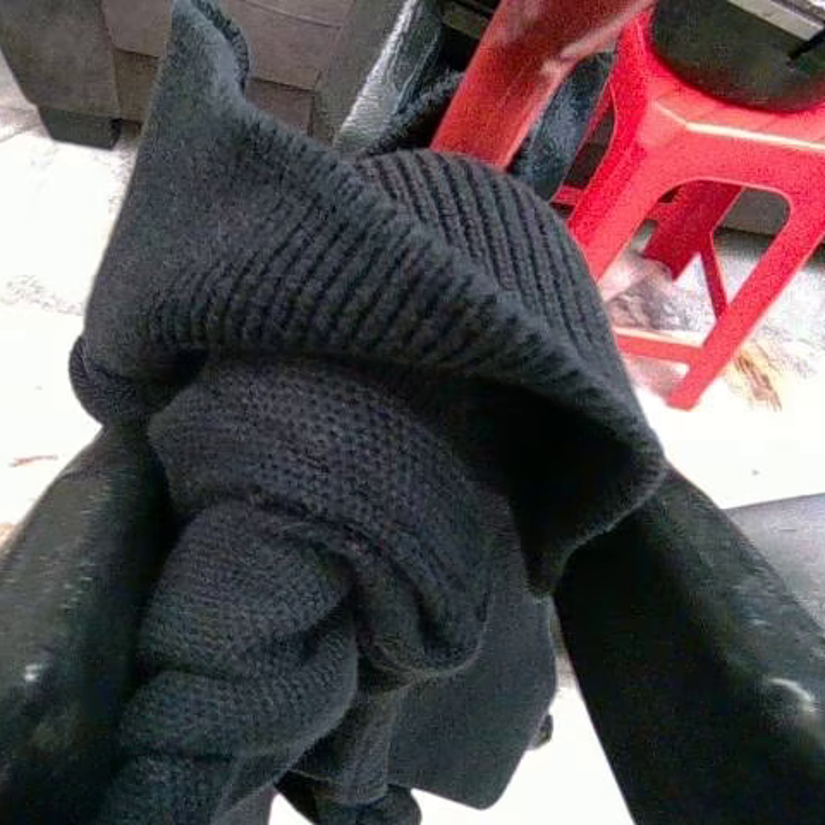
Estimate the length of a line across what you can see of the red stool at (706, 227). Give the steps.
Physical size: about 28.7 cm
Endpoints: (588, 184), (803, 262)
Size in pixels = sqrt((803 - 588)^2 + (262 - 184)^2) = 229 px
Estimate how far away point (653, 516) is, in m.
0.069
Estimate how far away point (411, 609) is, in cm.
6.5
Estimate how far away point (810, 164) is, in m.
0.754
